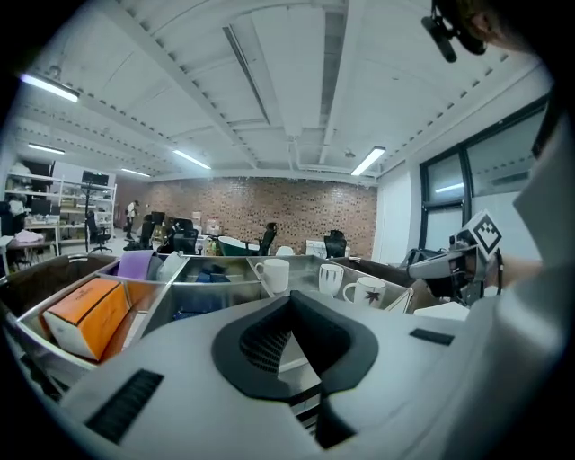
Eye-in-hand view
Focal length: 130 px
the surface at [312, 153] / the surface at [216, 253] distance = 3.5 m.
real distance the surface at [316, 191] to the surface at [310, 243] = 1.4 m.
more distant: the surface at [310, 181] or the surface at [257, 106] = The surface at [310, 181].
depth of the surface at [408, 280] = 0.5 m.
